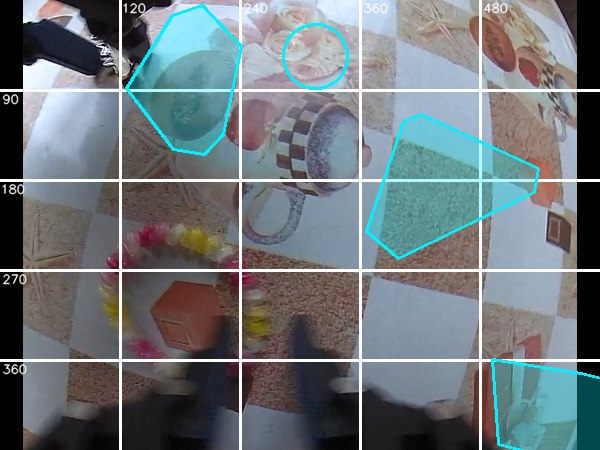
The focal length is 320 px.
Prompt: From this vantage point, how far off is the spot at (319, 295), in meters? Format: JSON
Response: {"answer_m": 0.128}

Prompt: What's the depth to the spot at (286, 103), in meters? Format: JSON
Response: {"answer_m": 0.140}

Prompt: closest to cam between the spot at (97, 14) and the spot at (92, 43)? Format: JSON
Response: {"answer": "spot at (97, 14)"}

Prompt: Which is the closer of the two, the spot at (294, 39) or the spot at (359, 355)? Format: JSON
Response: {"answer": "spot at (359, 355)"}

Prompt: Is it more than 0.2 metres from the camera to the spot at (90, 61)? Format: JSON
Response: {"answer": false}

